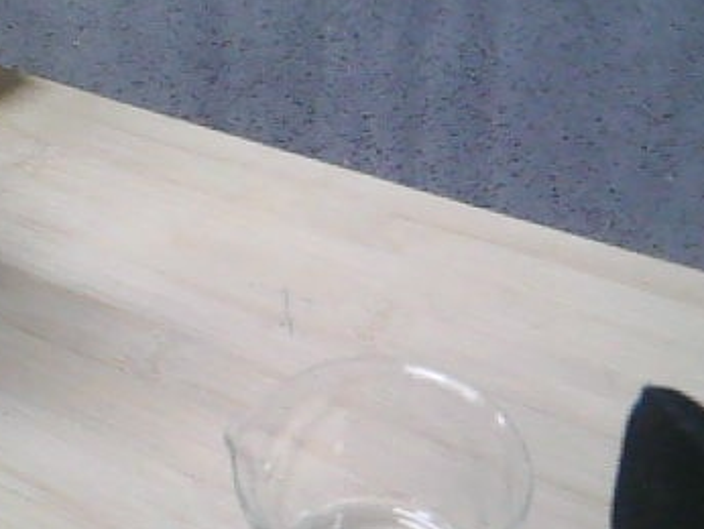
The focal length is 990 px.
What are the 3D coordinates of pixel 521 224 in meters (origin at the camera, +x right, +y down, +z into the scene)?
(0.054, -0.013, 0.323)

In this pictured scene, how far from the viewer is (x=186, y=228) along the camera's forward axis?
1.046 feet

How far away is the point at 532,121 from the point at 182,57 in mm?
160

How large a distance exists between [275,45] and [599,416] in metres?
0.26

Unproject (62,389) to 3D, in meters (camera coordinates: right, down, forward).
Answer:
(-0.077, 0.033, 0.264)

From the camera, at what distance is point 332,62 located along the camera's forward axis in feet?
1.46

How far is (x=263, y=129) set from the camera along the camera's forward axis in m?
0.40

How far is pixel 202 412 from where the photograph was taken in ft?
0.85

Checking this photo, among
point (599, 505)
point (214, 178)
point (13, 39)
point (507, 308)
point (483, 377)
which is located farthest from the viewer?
point (13, 39)

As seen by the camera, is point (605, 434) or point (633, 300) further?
point (633, 300)

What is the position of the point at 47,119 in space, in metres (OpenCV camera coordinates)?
(-0.115, -0.055, 0.368)

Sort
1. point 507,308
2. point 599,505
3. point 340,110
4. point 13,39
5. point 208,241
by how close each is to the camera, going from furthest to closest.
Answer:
point 13,39 → point 340,110 → point 208,241 → point 507,308 → point 599,505

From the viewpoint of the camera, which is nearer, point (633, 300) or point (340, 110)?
point (633, 300)

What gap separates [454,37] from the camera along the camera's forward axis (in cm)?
46.7

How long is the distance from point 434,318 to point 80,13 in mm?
287

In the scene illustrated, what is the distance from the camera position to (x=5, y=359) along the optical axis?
10.71 inches

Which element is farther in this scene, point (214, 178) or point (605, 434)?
point (214, 178)

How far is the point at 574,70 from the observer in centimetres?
44.4

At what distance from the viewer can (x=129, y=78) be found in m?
0.43

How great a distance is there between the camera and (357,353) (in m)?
0.28

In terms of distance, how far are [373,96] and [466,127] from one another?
0.04 meters

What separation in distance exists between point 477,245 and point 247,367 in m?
0.09

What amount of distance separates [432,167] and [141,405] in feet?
0.54
